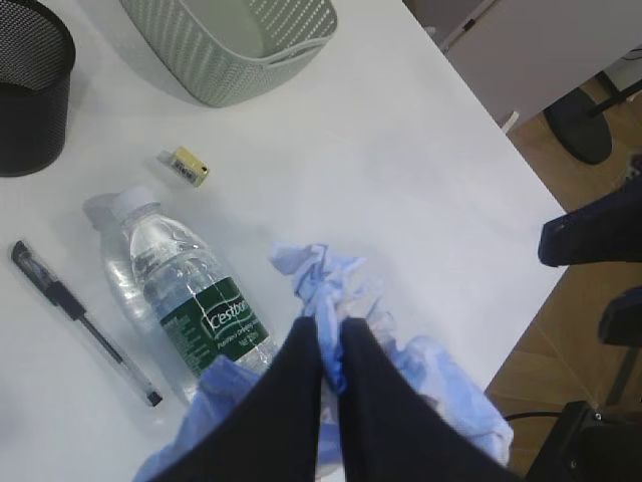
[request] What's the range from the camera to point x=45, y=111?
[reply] 32.2 centimeters.
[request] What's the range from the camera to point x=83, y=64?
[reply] 43.3 centimeters.
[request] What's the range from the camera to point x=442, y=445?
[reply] 6.9 centimeters.
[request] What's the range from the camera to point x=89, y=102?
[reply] 42.2 centimeters.
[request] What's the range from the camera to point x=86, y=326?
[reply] 35.3 centimeters.
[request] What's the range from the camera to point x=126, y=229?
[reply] 37.1 centimeters.
